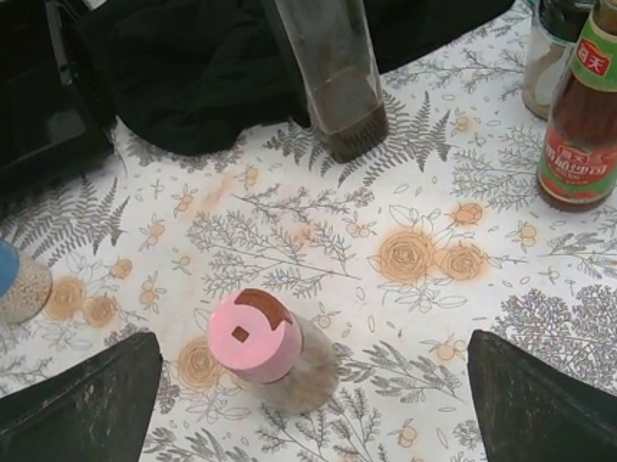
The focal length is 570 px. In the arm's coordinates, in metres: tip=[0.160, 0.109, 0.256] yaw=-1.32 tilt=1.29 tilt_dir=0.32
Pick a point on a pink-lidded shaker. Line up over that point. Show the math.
Pink-lidded shaker: pixel (280, 355)
Where the gripper would land: (408, 447)
Error right in the image: about -0.056 m
Error up in the image: about 0.038 m
Image right, in the arm's axes = (cos(yaw), sin(yaw)) = (cos(-1.32), sin(-1.32)) = (0.248, -0.969)
Image up, in the arm's axes = (-sin(yaw), cos(yaw)) = (0.969, 0.248)
Move = error right * image right + error up * image up = -0.056 * (0.248, -0.969) + 0.038 * (0.969, 0.248) = (0.023, 0.064) m
Goal = tip + move = (0.160, 0.109) + (0.023, 0.064) = (0.183, 0.173) m
Length of the move = sqrt(0.023^2 + 0.064^2) = 0.068 m
Lined up before moving (within 0.02 m)? 0.068 >= 0.02, so no
